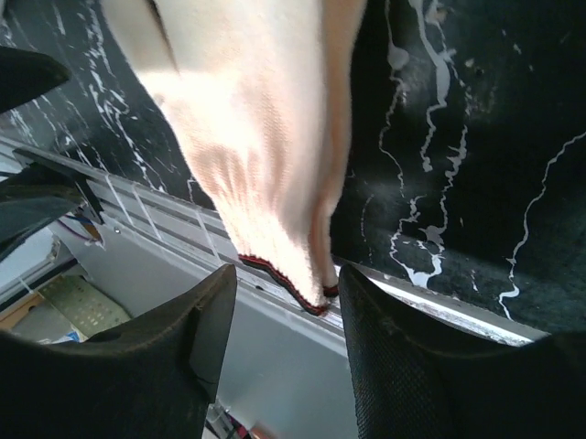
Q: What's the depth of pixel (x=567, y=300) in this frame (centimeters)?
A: Somewhere near 12.5 centimeters.
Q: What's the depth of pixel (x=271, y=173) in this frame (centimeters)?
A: Somewhere near 15.1 centimeters.
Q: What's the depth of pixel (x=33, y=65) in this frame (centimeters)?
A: Somewhere near 14.7 centimeters.
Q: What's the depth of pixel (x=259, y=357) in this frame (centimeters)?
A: Somewhere near 38.1 centimeters.
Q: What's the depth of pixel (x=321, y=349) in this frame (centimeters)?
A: Somewhere near 27.2 centimeters.
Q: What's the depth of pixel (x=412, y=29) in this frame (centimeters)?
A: Somewhere near 10.5 centimeters.
